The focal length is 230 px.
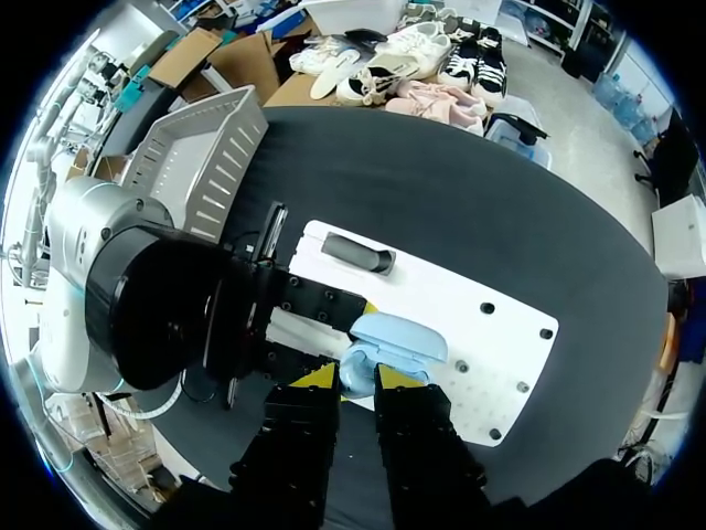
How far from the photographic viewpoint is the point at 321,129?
26.2 cm

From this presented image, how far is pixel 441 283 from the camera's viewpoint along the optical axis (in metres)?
0.209

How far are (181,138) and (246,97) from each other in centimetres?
29.6

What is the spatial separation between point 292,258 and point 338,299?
0.452 feet

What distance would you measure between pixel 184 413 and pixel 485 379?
0.458 meters

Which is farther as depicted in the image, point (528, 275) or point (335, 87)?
point (335, 87)

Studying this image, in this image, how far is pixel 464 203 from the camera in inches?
8.62

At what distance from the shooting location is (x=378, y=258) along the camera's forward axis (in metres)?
0.197

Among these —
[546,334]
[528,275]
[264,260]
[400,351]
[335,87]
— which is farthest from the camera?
[335,87]

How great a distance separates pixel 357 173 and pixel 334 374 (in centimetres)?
21.8

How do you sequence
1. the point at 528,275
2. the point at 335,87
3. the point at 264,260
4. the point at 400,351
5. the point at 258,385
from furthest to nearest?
the point at 335,87 → the point at 258,385 → the point at 528,275 → the point at 264,260 → the point at 400,351

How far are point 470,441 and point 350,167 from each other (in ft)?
1.110

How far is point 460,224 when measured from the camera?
218mm

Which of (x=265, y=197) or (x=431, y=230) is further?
(x=265, y=197)

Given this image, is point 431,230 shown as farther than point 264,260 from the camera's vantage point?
Yes

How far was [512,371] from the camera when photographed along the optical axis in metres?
0.185

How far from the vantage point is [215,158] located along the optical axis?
0.210 meters

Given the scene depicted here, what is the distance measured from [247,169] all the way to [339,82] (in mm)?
468

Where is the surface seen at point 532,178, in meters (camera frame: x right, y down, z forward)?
(0.211, -0.120, 0.204)

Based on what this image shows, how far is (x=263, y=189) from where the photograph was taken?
26.8cm

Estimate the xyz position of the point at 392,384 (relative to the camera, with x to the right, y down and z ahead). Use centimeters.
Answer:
(1.4, 4.4, 8.8)

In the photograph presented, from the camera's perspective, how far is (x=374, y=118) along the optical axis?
0.249 meters

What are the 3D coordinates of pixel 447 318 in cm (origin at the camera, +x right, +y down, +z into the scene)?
(8.4, 3.9, 20.5)
